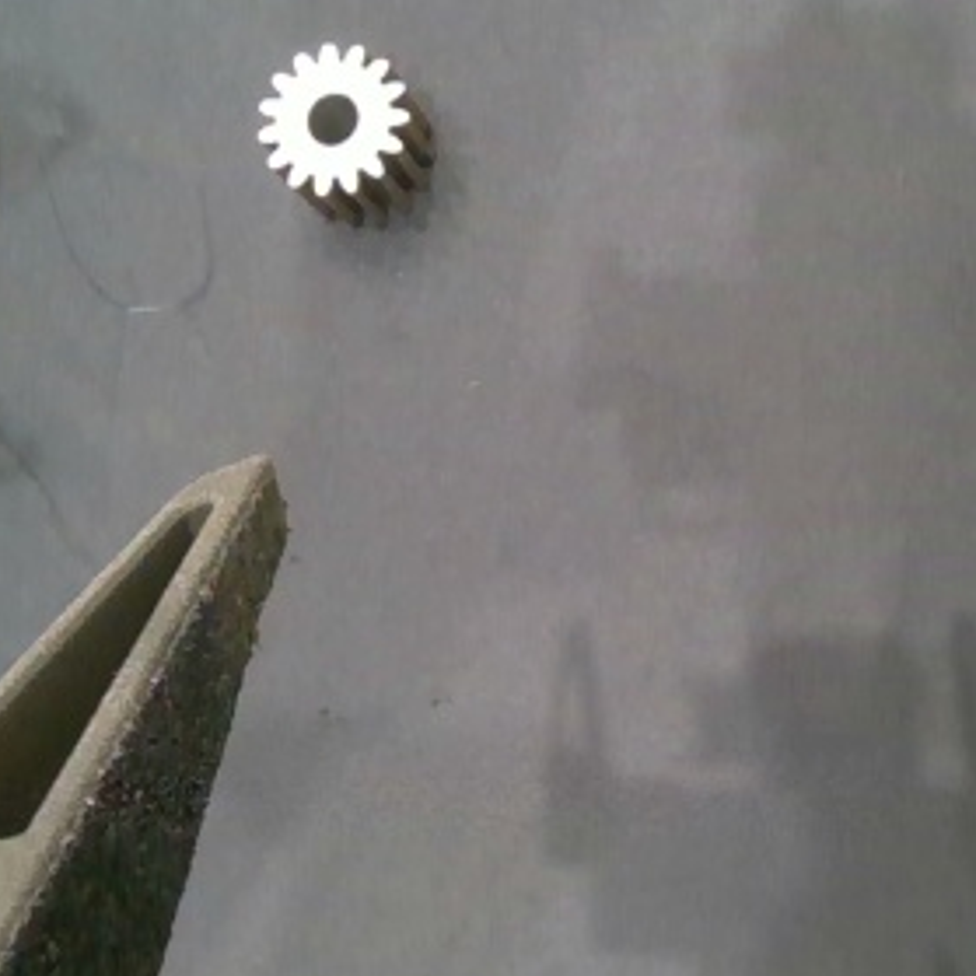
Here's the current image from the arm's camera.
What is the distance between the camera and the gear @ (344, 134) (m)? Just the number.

0.315

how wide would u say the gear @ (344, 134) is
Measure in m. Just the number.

0.044

